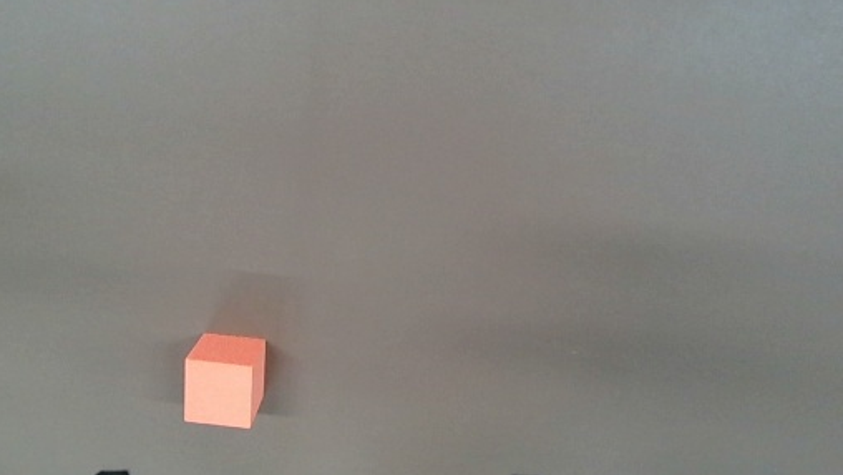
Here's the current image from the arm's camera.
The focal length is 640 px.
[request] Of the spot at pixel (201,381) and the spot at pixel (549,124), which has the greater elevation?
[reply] It's the spot at pixel (201,381).
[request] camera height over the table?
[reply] The camera is at 0.560 meters.
